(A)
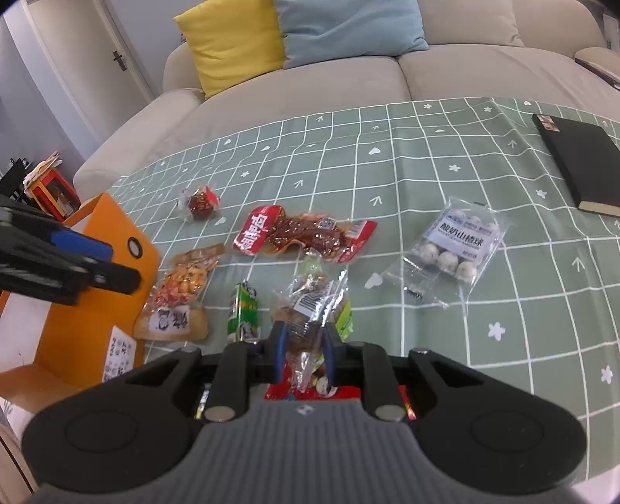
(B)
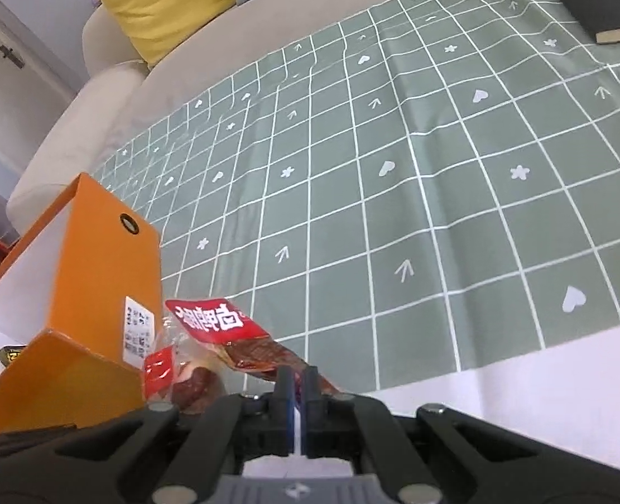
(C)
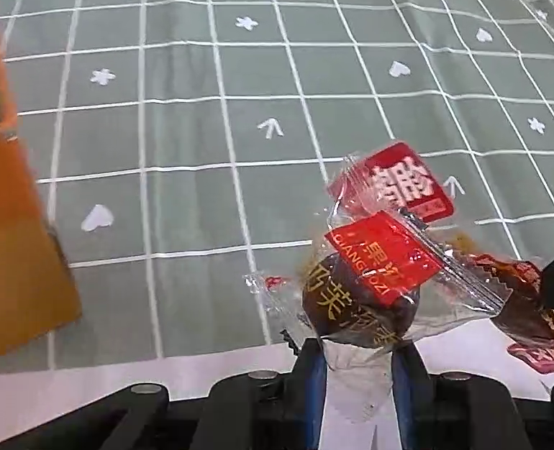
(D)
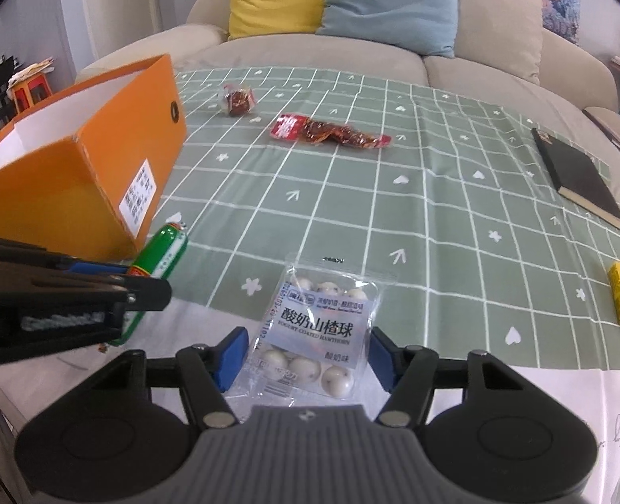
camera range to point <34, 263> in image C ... 17.4 centimeters
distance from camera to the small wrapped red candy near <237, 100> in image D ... 36.4 centimeters
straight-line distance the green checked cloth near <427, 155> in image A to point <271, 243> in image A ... 21.2 centimeters
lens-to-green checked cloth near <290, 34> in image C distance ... 34.7 centimeters
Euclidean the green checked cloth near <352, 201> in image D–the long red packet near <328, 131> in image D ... 10.8 centimeters
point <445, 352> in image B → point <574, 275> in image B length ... 8.6 centimeters
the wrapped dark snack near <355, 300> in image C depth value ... 13.9 centimeters
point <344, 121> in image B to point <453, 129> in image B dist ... 12.0 centimeters
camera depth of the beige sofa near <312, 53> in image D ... 60.9 centimeters
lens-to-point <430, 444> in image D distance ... 4.6 centimeters
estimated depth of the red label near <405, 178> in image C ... 16.5 centimeters
